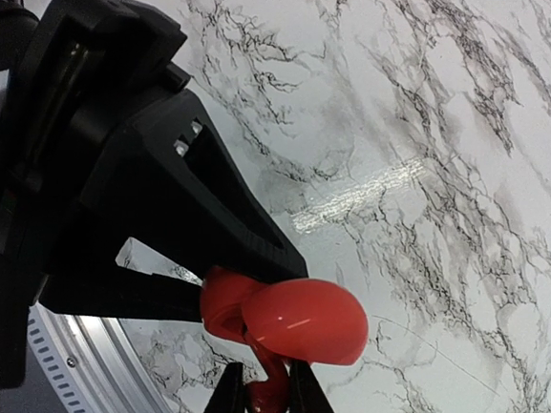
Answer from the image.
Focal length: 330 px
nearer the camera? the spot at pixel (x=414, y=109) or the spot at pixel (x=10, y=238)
The spot at pixel (x=10, y=238)
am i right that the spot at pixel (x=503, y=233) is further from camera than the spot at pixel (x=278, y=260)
Yes
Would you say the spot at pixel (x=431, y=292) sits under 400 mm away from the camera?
Yes
